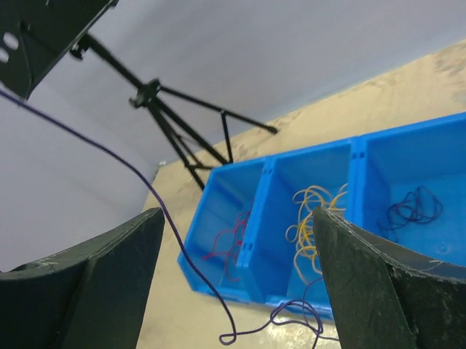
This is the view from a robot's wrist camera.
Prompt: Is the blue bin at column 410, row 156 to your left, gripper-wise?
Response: no

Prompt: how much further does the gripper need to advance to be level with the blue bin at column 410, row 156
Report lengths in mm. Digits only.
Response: 195

